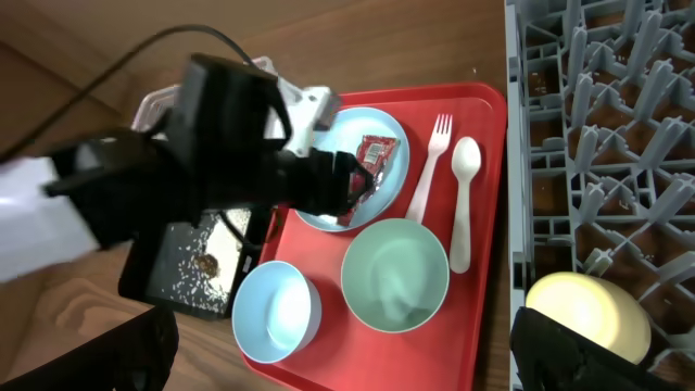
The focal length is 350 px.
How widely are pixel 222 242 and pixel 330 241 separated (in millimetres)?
201

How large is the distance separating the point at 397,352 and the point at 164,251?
460 mm

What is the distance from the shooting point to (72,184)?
21.2cm

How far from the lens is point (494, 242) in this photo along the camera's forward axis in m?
0.380

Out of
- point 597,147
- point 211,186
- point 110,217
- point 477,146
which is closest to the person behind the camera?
point 110,217

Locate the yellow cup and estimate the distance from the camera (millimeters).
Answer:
(586, 316), 232 millimeters

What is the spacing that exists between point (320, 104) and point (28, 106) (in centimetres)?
82.8

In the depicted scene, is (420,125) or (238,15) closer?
(420,125)

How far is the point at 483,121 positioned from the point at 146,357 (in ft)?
1.421

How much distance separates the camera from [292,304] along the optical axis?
465mm

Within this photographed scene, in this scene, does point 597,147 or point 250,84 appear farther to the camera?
point 597,147

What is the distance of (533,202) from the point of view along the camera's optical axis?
37.6cm

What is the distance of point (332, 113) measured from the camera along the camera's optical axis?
372mm

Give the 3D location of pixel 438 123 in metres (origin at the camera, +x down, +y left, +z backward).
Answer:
(-0.092, -0.122, -0.456)

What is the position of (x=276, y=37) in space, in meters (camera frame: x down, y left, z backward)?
(-0.317, 0.137, -0.711)

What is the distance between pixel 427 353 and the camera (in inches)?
14.63

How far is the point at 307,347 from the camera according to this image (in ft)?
1.431

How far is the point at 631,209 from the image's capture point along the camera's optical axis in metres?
0.320
